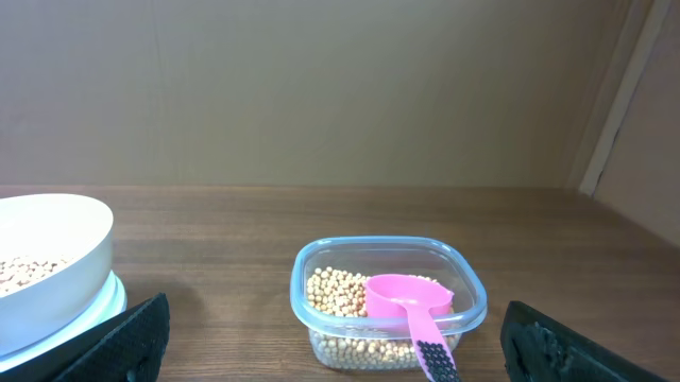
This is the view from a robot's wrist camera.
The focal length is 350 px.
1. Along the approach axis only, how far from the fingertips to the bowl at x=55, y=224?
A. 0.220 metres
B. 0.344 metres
A
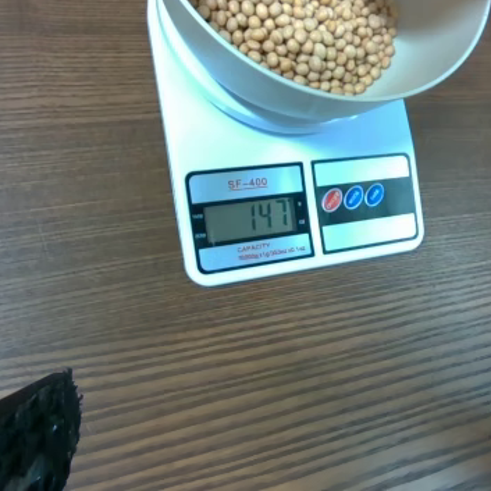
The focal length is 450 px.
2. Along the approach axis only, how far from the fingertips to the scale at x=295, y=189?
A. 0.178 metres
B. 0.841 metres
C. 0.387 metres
A
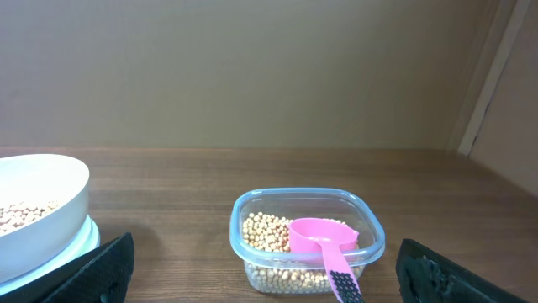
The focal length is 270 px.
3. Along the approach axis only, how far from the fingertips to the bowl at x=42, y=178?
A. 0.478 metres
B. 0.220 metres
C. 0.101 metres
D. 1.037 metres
B
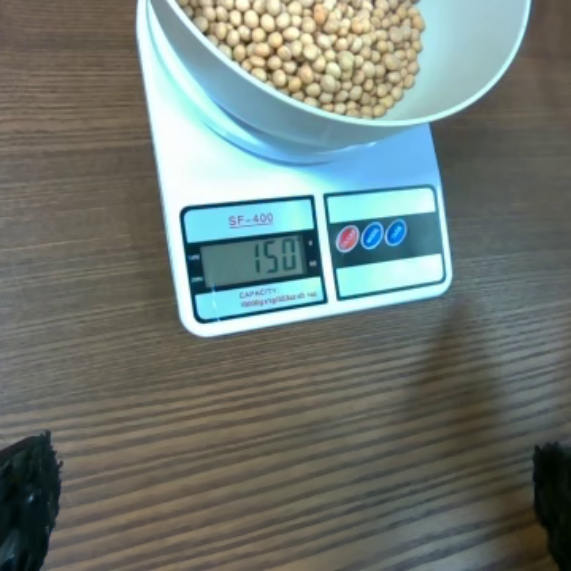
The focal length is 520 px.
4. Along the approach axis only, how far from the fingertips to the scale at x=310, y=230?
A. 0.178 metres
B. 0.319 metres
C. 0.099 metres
A
